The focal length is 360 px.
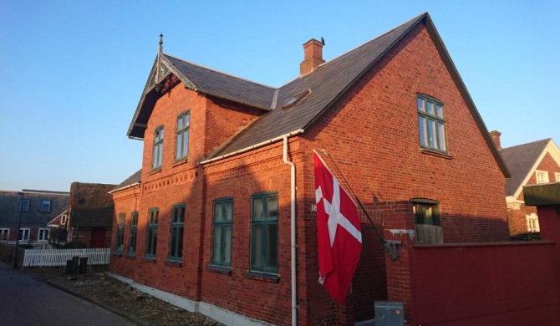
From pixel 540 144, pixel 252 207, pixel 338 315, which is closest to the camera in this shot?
pixel 338 315

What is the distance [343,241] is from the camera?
6.76 metres

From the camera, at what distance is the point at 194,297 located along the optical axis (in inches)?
418

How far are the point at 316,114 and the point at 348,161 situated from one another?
4.98 ft

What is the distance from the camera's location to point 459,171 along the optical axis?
11.9 meters

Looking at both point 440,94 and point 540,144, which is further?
point 540,144

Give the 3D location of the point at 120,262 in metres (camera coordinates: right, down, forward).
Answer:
(-7.68, 4.78, 17.39)

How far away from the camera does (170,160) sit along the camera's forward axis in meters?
13.5

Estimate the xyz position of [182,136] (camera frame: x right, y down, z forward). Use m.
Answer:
(-3.53, -0.95, 13.05)

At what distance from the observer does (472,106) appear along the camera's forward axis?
12992 mm

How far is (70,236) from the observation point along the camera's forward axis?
1125 inches

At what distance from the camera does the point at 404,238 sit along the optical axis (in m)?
5.76

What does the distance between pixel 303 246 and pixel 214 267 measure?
3751 millimetres

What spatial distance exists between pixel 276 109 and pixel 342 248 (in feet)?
21.8

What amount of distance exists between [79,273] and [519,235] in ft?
74.1

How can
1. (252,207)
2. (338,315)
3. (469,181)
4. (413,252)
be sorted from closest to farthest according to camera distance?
1. (413,252)
2. (338,315)
3. (252,207)
4. (469,181)

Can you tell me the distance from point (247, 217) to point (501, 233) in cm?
936

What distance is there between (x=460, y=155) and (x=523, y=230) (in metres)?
12.0

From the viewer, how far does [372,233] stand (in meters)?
8.83

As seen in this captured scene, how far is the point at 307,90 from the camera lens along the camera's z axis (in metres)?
11.3

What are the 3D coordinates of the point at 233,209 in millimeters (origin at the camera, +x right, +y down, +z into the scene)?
(-1257, 1257, 9766)

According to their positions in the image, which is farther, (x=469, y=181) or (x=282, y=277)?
(x=469, y=181)

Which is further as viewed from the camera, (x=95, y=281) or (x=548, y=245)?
(x=95, y=281)
